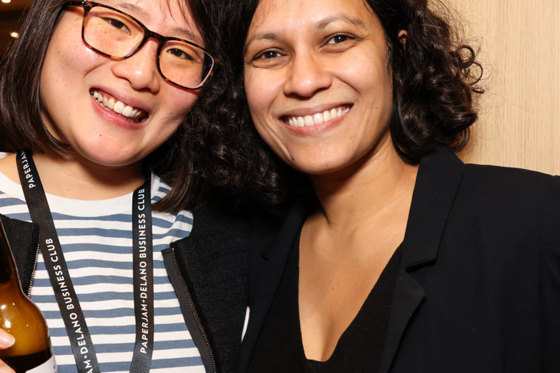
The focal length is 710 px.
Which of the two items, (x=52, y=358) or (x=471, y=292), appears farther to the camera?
(x=471, y=292)

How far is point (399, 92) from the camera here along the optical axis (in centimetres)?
159

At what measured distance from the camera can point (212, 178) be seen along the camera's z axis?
5.46 feet

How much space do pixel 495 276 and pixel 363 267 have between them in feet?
0.92

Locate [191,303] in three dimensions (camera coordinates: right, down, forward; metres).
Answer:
(-0.18, 0.24, 1.42)

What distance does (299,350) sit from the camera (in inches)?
56.4

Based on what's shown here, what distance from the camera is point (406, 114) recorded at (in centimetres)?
156

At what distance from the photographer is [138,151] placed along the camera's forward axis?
4.64ft

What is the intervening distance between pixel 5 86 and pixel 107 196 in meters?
0.33

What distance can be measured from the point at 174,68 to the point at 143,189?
0.27 meters

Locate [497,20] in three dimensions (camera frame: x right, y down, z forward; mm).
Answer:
(492, -376, 1652)

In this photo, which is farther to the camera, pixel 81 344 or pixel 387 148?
pixel 387 148

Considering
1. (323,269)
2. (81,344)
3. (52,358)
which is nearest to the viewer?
(52,358)

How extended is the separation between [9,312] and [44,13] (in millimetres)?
622

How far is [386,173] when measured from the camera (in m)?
1.55

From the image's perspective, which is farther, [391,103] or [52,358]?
[391,103]

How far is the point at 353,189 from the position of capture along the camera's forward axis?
5.09 feet

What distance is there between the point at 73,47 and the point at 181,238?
47 cm

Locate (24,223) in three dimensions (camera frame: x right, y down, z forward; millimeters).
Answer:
(-477, 68, 1295)

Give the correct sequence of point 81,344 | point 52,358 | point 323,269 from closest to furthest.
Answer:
1. point 52,358
2. point 81,344
3. point 323,269

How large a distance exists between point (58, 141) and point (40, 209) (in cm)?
15

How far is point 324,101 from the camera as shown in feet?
4.68

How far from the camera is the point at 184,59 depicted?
4.80 feet
